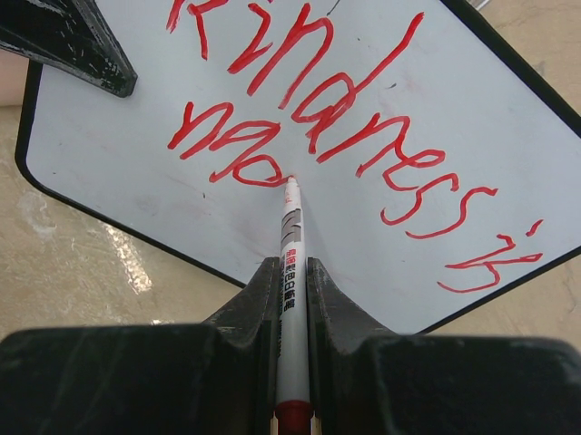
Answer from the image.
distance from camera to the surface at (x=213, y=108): 16.9cm
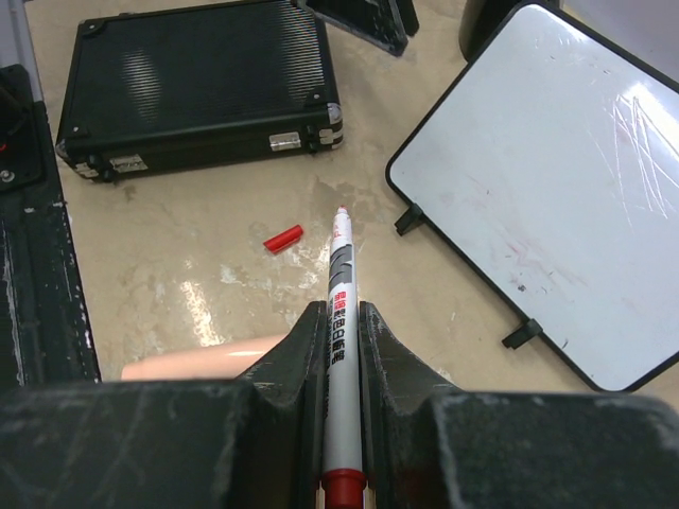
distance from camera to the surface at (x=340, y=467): 9.0cm
